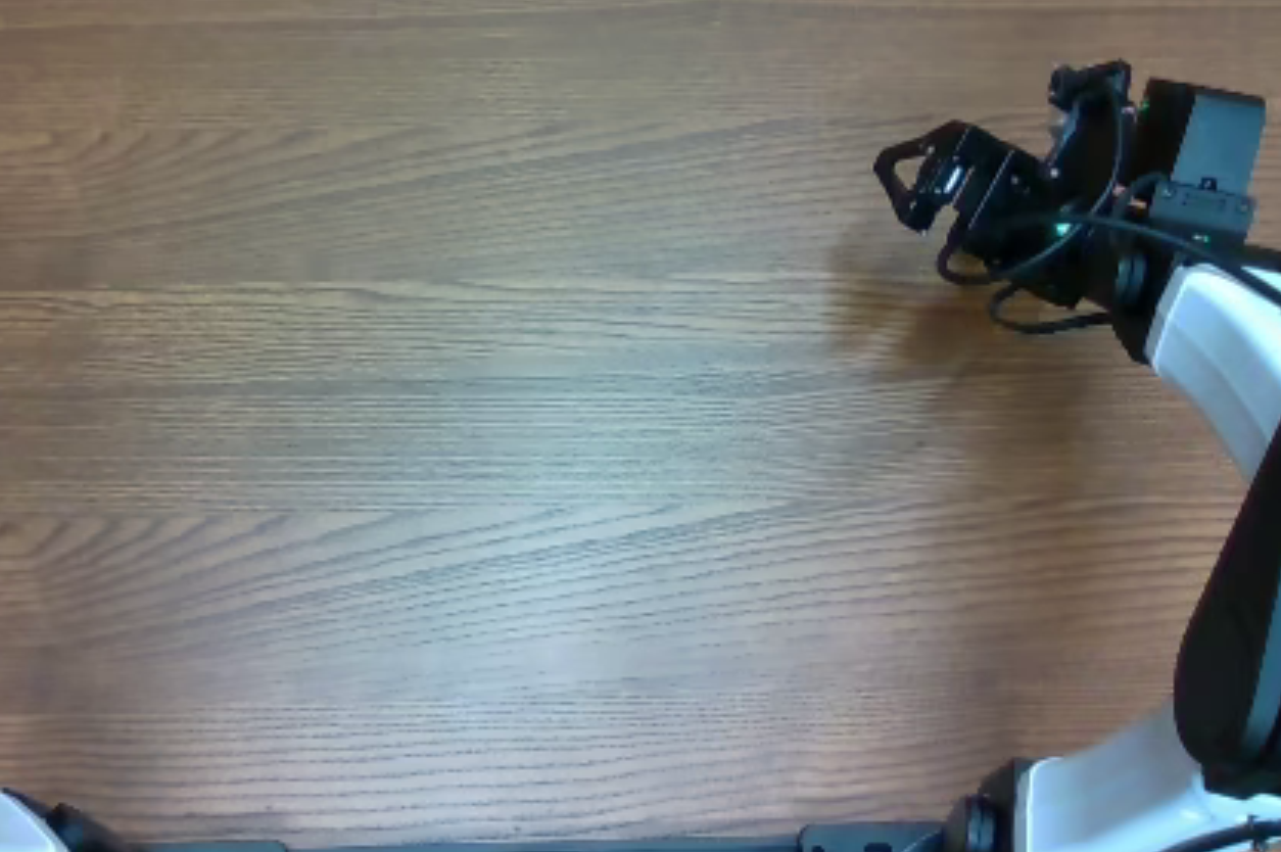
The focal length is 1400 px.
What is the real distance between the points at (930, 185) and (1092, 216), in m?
0.09
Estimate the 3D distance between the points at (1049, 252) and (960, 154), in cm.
7.6
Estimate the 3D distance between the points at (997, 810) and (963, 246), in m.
0.31
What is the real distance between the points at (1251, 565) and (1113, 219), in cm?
31.7
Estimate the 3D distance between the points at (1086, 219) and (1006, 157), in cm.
5.6
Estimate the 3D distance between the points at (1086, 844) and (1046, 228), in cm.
33.3
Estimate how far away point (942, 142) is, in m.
0.82
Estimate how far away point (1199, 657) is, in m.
0.50
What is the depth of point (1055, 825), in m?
0.65
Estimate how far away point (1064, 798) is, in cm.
64.4
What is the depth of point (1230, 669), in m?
0.48
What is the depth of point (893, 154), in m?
0.87
